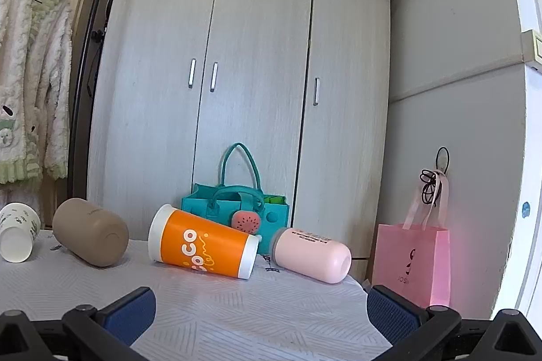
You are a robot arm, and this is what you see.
Width across the pink cup at (311, 255), please. Use a full sentence.
Answer: The span of the pink cup at (311, 255) from edge to edge is 5.9 cm.
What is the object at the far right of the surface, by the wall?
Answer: A pink bag with handles
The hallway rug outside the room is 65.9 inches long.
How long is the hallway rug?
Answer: 65.9 inches
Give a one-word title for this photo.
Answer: Cups
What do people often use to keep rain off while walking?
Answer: An umbrella
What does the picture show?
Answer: Several cups lie on their sides on a pale patterned surface, with a teal bag, a pink bag and a wardrobe behind them.
